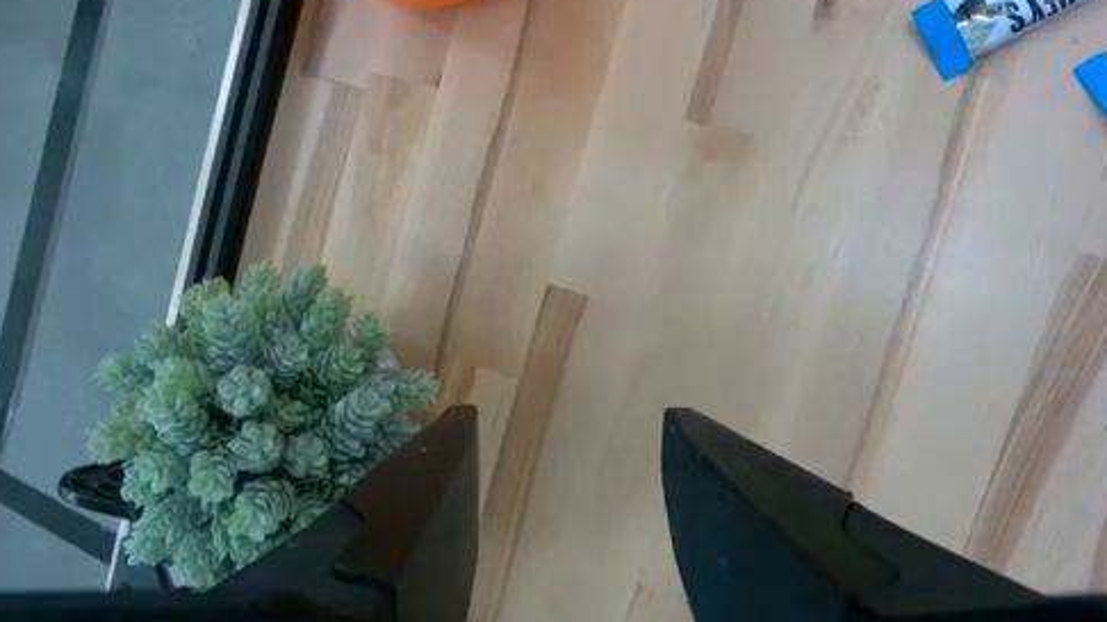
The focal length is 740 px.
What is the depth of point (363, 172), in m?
0.412
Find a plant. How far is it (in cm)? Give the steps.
Pixel: (267, 402)
Edges: (132, 502), (361, 315)
Apparent size = √((361 - 132)² + (502 - 315)²) = 296 px
True size ≈ 12.3 cm
Distance from the camera = focal length · true size / apparent size = 740 · 12.3 / 296 = 30.8 cm
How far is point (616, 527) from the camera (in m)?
0.375
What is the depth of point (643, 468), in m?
0.370
